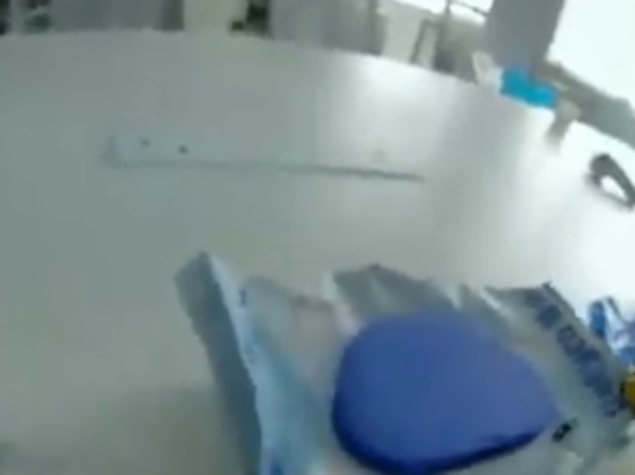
- point (307, 446) distance to camera: 13 centimetres
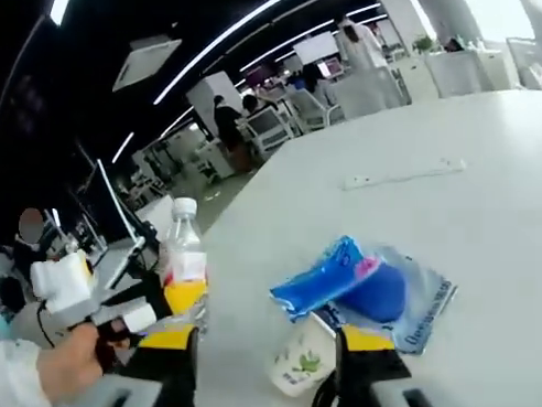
- point (294, 164) distance to camera: 85 centimetres
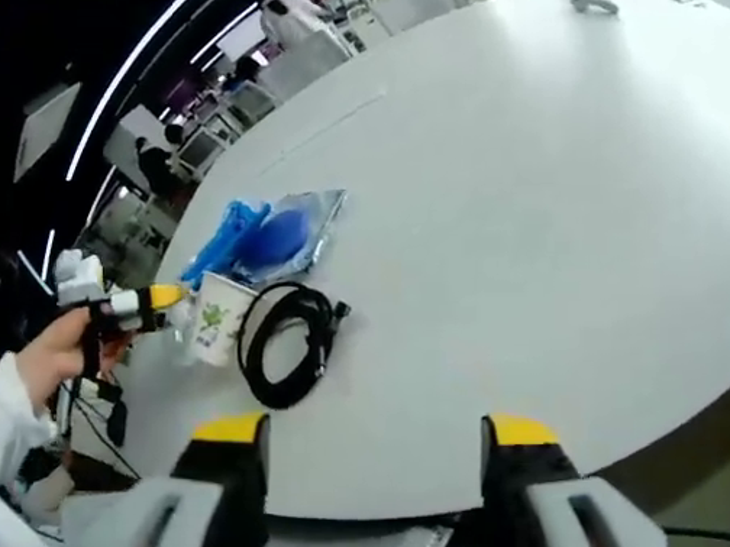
- point (556, 106) distance to camera: 24 centimetres
